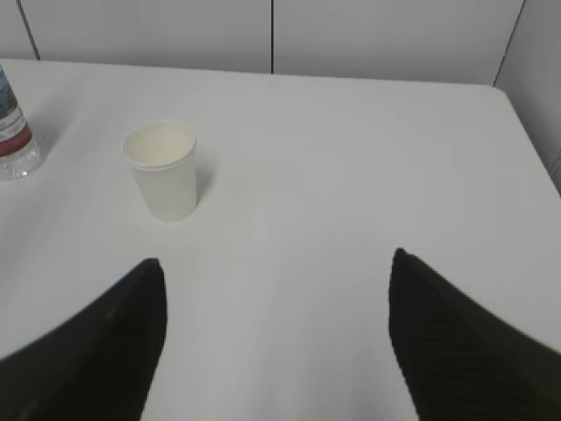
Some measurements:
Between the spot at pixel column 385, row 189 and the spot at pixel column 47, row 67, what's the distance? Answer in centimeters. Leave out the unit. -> 58.7
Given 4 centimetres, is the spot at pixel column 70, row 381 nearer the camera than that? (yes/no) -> no
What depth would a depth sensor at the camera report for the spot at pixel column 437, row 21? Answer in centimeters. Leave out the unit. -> 69.3
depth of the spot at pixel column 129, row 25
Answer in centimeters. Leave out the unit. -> 71.0
